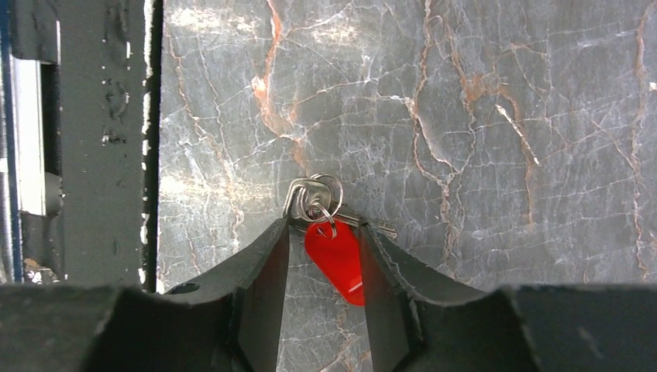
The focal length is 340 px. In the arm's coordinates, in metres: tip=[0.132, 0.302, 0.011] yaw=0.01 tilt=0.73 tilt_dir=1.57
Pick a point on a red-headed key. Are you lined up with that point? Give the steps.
Red-headed key: pixel (335, 261)
Where the gripper would land if lowered vertically: (323, 222)
Offset right in the image ≈ 0.006 m
Offset up in the image ≈ -0.019 m
Image right, in the arm's axes = (cos(yaw), sin(yaw)) = (cos(0.01), sin(0.01)) = (1.000, 0.010)
Image up, in the arm's axes = (-sin(yaw), cos(yaw)) = (-0.010, 1.000)
Move = offset right · image right + offset up · image up = 0.006 · (1.000, 0.010) + (-0.019) · (-0.010, 1.000) = (0.006, -0.019) m
New position = tip + move = (0.132, 0.302) + (0.006, -0.019) = (0.138, 0.283) m
Distance to move = √(0.006² + (-0.019)²) = 0.01992 m
Lined up (within 0.02 m)? 0.01992 < 0.02, so yes
